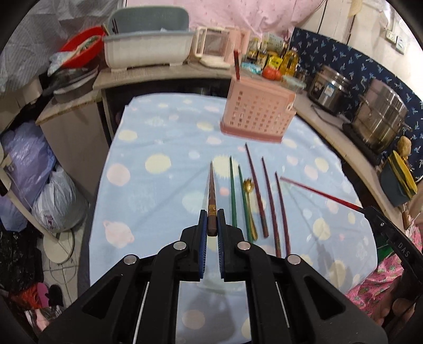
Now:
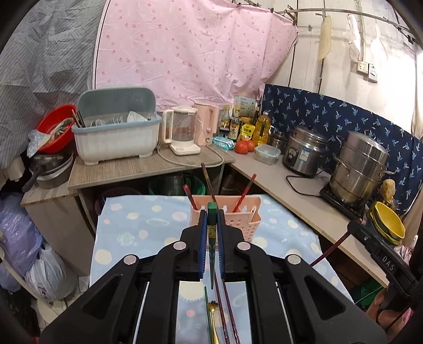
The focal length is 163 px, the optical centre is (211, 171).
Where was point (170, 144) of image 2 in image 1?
[200, 58]
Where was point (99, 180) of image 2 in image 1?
[128, 79]
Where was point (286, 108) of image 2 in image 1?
[314, 52]
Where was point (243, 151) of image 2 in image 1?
[271, 77]
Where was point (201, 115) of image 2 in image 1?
[232, 37]
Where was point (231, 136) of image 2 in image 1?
[259, 65]
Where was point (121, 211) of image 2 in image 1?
[150, 102]
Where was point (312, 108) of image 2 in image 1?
[339, 56]
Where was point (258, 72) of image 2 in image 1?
[289, 14]
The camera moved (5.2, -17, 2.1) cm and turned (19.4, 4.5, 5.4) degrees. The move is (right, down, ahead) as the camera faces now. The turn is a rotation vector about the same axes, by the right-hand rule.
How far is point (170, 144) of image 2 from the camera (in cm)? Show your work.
In image 1: (200, 58)
Lens distortion: too large to triangulate
Depth by eye ≈ 82.5 cm
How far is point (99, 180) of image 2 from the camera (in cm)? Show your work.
In image 1: (128, 79)
Lens distortion: too large to triangulate
Depth by eye ≈ 50.1 cm
